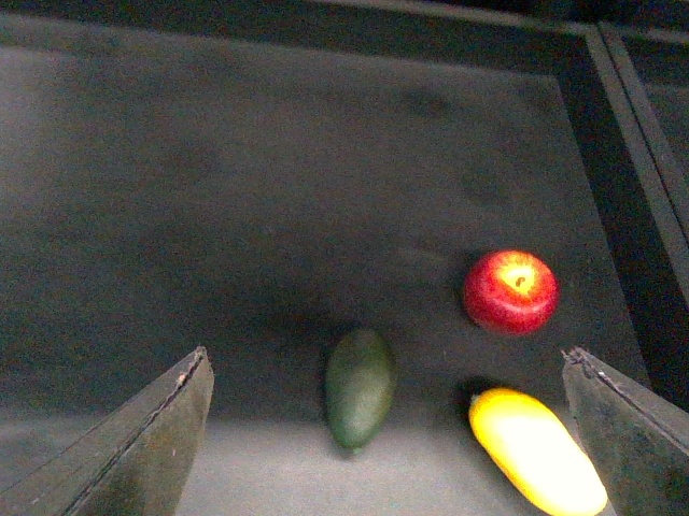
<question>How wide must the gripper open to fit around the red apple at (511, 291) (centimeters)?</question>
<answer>7.9 centimeters</answer>
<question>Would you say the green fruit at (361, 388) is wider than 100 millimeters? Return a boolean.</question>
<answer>false</answer>
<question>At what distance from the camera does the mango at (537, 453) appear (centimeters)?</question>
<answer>31.6 centimeters</answer>
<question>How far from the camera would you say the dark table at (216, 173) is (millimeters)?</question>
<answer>466 millimeters</answer>
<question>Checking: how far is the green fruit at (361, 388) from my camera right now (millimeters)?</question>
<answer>324 millimeters</answer>
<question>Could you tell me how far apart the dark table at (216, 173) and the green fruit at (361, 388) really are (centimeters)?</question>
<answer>28.3 centimeters</answer>
